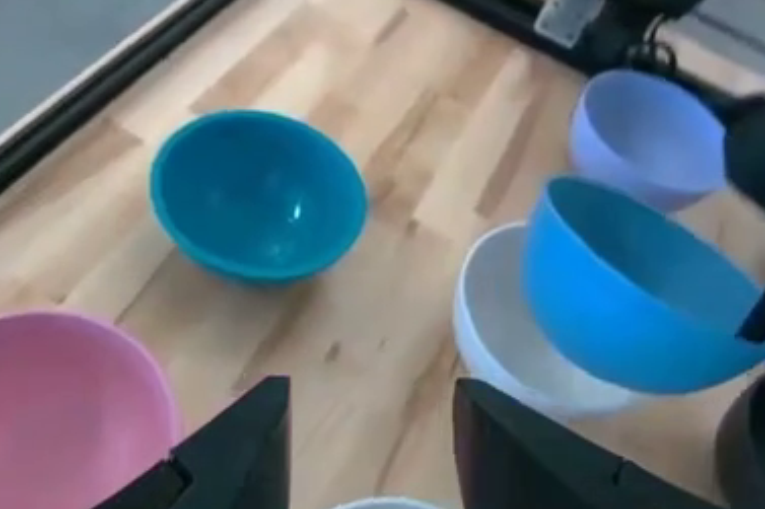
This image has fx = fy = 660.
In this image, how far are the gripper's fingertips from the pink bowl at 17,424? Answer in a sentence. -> Measured at the fingertips, my distance to the pink bowl at 17,424 is 35.9 centimetres.
